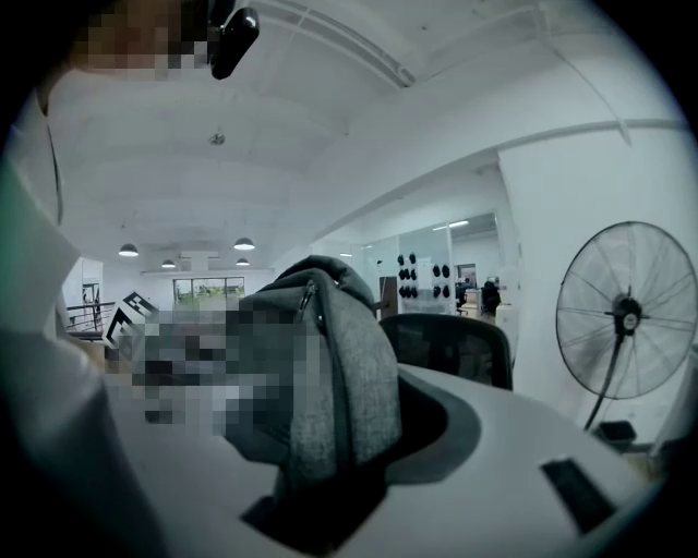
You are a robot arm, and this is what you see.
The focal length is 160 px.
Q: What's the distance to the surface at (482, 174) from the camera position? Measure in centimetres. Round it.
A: 220 cm
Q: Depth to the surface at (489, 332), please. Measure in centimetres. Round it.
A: 22 cm
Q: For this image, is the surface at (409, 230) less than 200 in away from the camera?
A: yes
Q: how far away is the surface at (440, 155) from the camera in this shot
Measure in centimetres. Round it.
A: 109 cm
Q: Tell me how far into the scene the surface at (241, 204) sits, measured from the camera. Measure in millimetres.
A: 3686 mm
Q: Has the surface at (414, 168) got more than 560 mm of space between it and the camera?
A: yes
